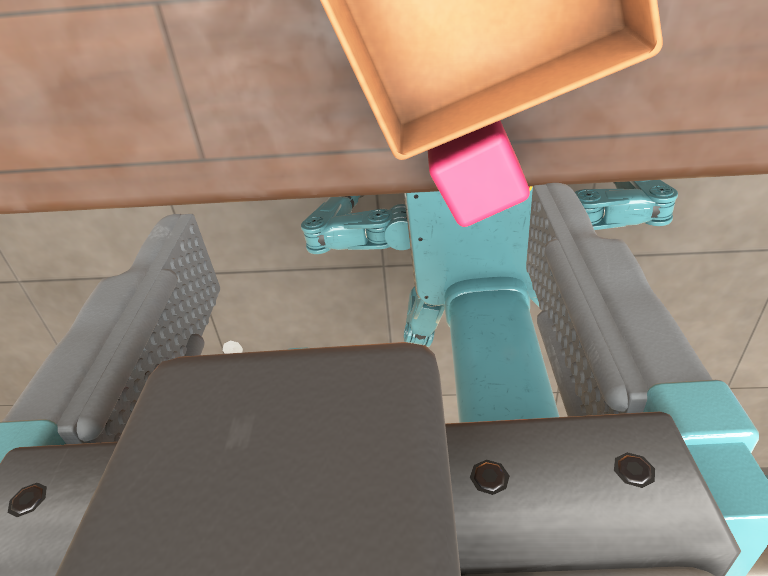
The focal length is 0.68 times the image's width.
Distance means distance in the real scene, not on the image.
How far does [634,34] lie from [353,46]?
0.156 meters

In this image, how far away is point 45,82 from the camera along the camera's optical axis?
348mm

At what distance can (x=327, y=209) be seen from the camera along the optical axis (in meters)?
1.090

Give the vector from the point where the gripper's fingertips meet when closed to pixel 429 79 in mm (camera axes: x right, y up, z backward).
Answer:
(34, 116, -175)

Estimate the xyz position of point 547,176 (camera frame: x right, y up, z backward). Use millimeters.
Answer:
(115, 79, -375)

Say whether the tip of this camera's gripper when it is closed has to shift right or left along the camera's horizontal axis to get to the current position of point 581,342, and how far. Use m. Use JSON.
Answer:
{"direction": "right", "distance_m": 0.043}

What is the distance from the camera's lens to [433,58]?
12.80 inches

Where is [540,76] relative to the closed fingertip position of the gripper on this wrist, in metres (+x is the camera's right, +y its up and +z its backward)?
(0.096, 0.109, -0.152)

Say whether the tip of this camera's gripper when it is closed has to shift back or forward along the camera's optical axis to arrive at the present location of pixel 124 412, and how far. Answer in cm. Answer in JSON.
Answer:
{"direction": "back", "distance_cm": 4.9}

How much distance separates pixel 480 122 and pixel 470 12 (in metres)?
0.068

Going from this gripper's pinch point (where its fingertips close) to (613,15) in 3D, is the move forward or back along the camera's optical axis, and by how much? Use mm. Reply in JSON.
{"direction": "forward", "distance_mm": 150}

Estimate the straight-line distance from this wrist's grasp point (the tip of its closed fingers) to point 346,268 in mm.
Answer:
1234

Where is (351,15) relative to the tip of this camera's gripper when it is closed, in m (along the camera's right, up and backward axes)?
(-0.013, 0.144, -0.151)

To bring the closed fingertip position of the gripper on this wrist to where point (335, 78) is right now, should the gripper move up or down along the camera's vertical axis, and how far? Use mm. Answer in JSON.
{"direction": "up", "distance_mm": 119}

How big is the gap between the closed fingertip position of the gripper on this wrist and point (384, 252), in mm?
1198

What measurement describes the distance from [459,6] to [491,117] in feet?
0.231

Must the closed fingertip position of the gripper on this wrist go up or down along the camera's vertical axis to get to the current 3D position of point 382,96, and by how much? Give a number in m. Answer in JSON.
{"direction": "up", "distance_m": 0.100}

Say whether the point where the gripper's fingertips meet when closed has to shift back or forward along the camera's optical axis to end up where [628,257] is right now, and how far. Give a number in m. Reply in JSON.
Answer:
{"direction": "back", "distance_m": 0.042}

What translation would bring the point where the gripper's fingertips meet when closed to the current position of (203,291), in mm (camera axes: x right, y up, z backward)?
(-46, -15, 5)

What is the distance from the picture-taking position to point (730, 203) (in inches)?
48.62
